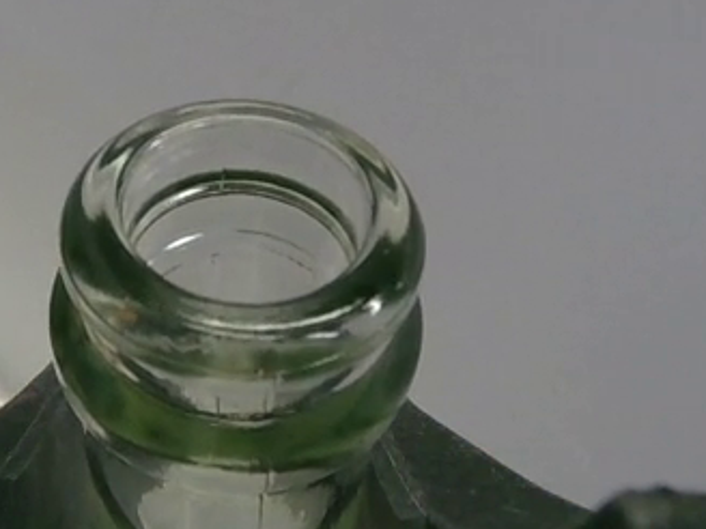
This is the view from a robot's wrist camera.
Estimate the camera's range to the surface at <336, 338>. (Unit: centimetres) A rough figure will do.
The distance from the camera to the surface at <336, 338> comes out to 9 cm.

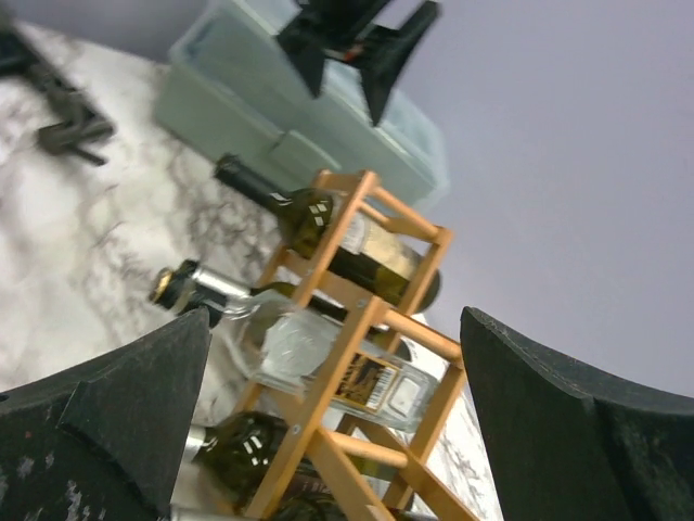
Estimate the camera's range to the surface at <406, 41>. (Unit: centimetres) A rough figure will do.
The distance from the camera to the surface at <406, 41> comes out to 37 cm.

